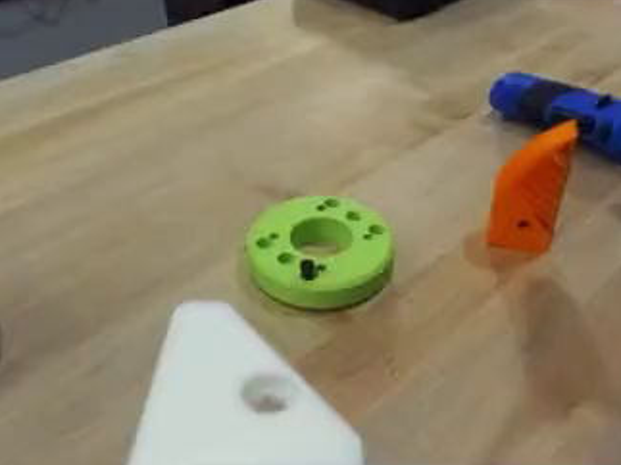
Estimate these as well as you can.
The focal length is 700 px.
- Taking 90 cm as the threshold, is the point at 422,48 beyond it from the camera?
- no
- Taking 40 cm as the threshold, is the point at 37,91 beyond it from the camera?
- yes
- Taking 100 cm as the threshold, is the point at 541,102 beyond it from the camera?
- no
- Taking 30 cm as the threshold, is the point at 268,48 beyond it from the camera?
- yes
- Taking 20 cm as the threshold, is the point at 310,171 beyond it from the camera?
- yes
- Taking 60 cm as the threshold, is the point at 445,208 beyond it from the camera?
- no
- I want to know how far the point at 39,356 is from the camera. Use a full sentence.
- Measured from the camera, the point at 39,356 is 37.8 cm away.
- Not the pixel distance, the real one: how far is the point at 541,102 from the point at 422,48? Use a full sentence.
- The real-world distance between the point at 541,102 and the point at 422,48 is approximately 18.1 cm.
